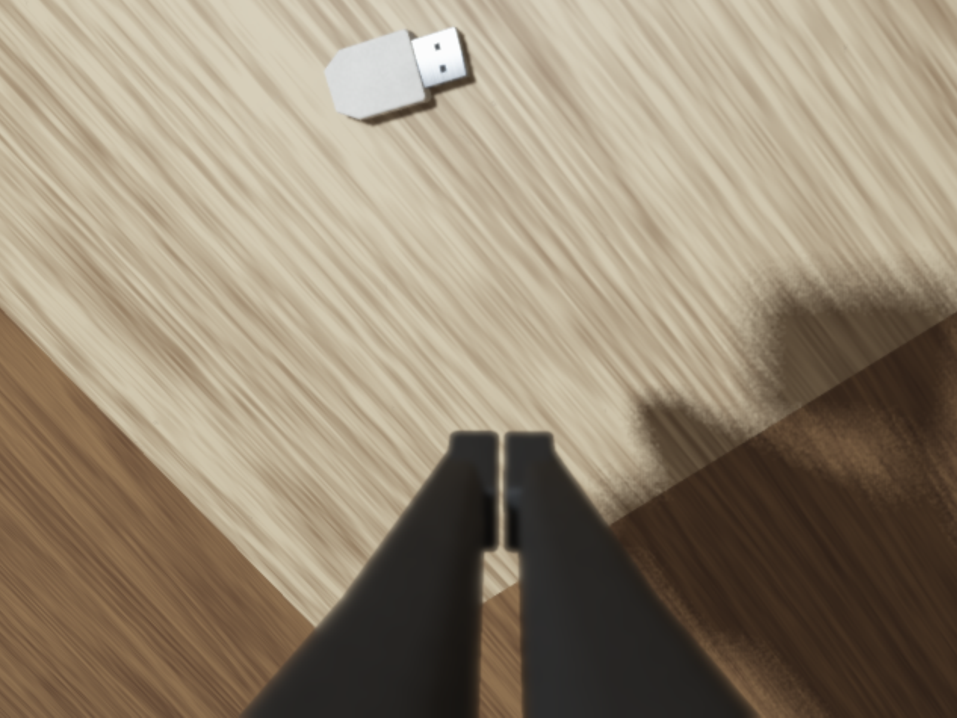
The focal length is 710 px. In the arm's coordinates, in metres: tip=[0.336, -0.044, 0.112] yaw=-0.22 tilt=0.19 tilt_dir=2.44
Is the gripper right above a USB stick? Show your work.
USB stick: pixel (393, 71)
Going straight down, the gripper lands at: (567, 277)
Gap right in the picture ≈ -0.045 m
Gap up in the picture ≈ 0.054 m
Picture right, in the arm's axes = (cos(yaw), sin(yaw)) = (cos(-0.22), sin(-0.22)) = (0.976, -0.218)
Picture up, in the arm's axes = (-sin(yaw), cos(yaw)) = (0.218, 0.976)
Move = gap right × picture right + gap up × picture up = -0.045 × (0.976, -0.218) + 0.054 × (0.218, 0.976) = (-0.032, 0.063) m
New position = tip + move = (0.336, -0.044) + (-0.032, 0.063) = (0.304, 0.019) m
Distance to move = √((-0.032)² + 0.063²) = 0.071 m
Lined up (within 0.02 m)? 0.071 ≥ 0.02, so no
